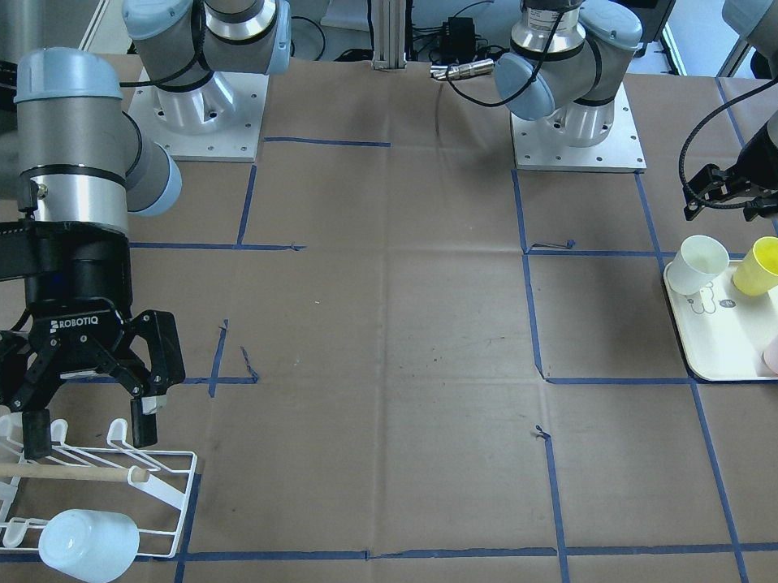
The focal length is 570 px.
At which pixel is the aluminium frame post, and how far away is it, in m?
(389, 17), 1.090 m
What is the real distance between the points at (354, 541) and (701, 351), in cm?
60.0
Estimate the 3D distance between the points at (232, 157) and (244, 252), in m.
0.21
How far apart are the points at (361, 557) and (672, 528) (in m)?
0.42
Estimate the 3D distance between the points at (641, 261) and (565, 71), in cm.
34.7
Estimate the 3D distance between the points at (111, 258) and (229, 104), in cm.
74.7
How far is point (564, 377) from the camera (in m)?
0.87
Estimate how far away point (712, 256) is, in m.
0.92
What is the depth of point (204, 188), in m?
1.02
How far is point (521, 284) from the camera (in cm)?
95.0
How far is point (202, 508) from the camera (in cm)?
75.0
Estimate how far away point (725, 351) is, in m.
0.91
